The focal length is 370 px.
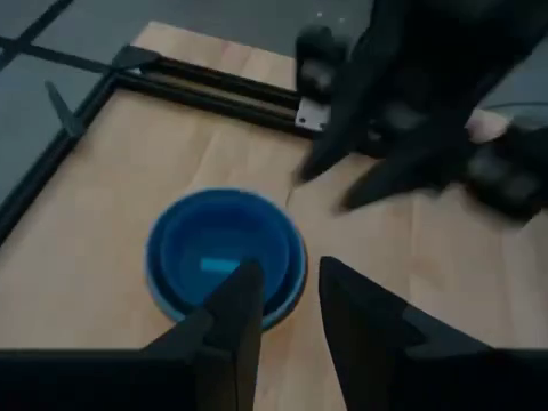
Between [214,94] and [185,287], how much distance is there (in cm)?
32.9

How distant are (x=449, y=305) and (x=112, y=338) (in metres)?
0.385

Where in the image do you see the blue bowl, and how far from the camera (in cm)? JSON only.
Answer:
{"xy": [224, 254], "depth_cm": 40.0}

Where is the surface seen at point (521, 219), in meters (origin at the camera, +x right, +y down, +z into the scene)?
(0.150, 0.009, 0.227)

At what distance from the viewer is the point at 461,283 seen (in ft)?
1.536

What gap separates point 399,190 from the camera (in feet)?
0.719

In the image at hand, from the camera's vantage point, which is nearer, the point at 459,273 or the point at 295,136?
the point at 459,273

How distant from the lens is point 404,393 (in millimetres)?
58

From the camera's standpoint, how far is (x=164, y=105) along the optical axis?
1.838 ft

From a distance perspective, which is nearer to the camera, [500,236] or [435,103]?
[435,103]

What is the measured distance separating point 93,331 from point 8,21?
195.5 centimetres

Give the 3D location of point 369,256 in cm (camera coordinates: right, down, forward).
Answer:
(12.0, 6.4, 46.9)

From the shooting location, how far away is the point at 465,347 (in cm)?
5.9

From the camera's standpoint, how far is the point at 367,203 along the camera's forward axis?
0.210 m

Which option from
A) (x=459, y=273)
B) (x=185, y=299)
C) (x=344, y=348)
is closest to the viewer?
(x=344, y=348)

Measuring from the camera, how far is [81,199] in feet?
1.481

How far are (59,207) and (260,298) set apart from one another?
1.439ft

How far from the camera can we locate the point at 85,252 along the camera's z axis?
41.5 centimetres
